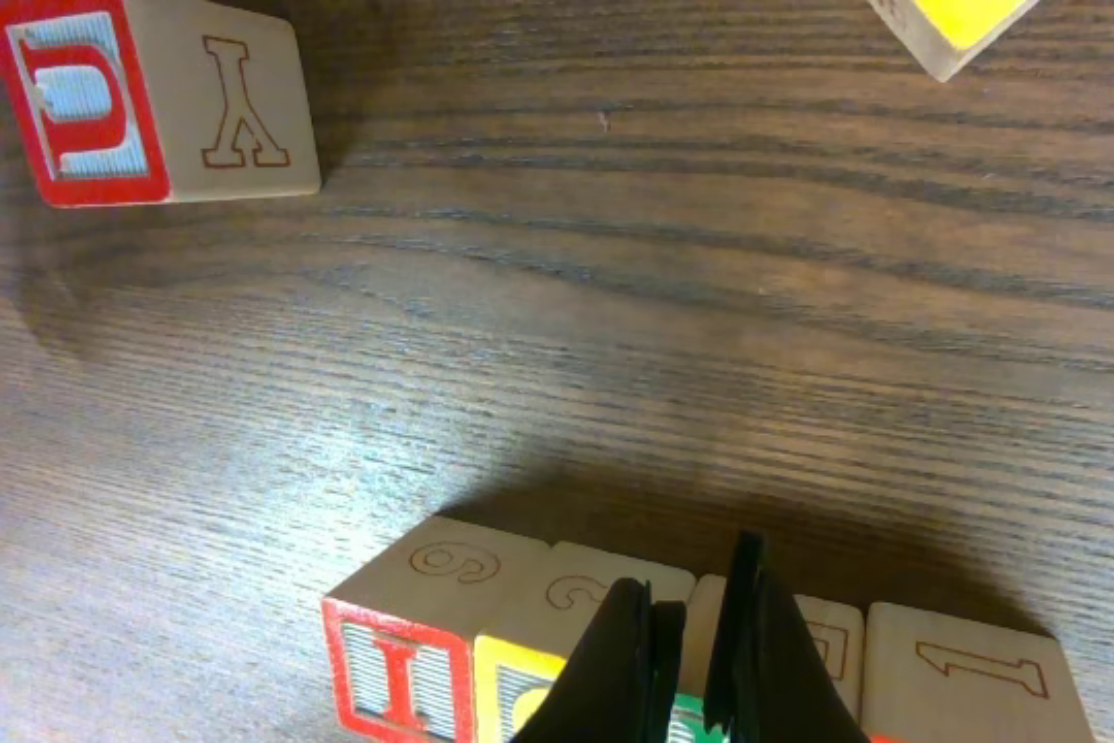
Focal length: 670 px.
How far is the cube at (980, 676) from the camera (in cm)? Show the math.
True size: about 3.1 cm
Edges: (865, 670), (1071, 681)
Size in the image = sqrt((1071 - 865)^2 + (681 - 670)^2) = 206 px
Depth = focal length * true size / size in the image = 670 * 3.1 / 206 = 10.1 cm
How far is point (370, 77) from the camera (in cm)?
11.8
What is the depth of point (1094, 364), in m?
0.094
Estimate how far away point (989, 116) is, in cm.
9.0
